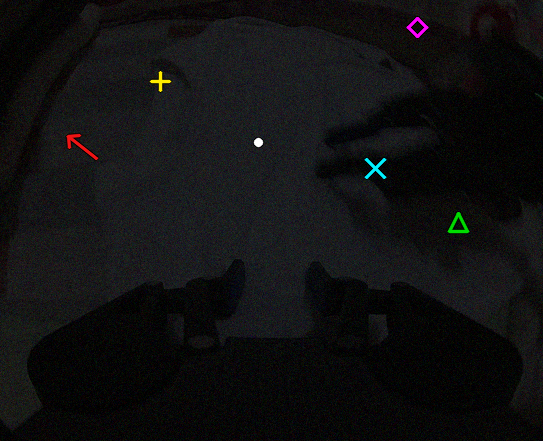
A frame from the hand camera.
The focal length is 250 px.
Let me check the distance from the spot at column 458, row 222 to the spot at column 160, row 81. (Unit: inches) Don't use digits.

sixteen inches

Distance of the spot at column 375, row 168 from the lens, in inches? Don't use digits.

seven inches

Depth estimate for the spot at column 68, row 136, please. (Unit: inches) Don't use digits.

seven inches

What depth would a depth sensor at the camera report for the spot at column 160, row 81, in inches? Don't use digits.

ten inches

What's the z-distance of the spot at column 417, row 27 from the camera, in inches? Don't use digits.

eighteen inches

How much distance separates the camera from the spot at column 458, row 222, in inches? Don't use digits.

ten inches

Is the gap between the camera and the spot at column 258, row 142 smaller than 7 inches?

no

